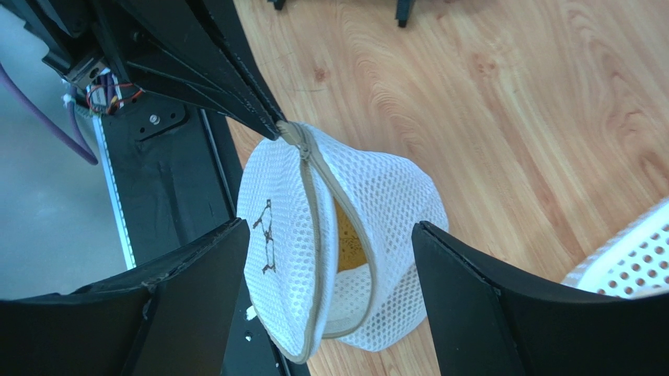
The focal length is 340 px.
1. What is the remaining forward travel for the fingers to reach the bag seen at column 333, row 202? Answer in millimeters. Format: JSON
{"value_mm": 27}
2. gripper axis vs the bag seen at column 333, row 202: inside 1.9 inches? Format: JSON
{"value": true}
